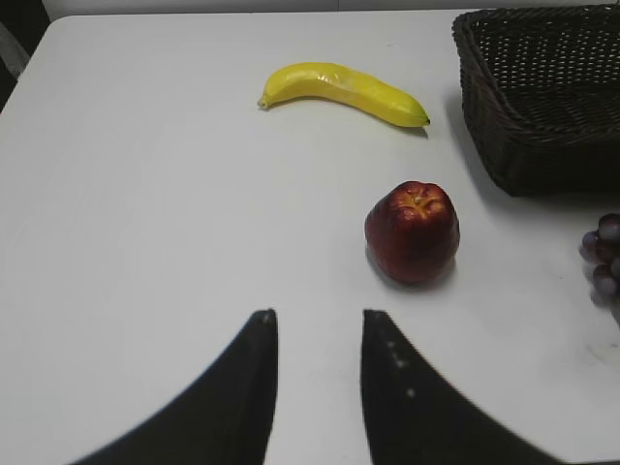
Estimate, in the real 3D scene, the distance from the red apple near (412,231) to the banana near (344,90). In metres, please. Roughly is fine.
~0.23 metres
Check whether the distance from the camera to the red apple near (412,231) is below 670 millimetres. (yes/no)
yes
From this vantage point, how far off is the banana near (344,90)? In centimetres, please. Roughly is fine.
Somewhere near 51 centimetres.
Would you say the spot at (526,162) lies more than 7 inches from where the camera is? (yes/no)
yes
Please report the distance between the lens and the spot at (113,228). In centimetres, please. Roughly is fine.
It's roughly 43 centimetres from the lens.
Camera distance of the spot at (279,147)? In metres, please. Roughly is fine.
Close to 0.49 metres.
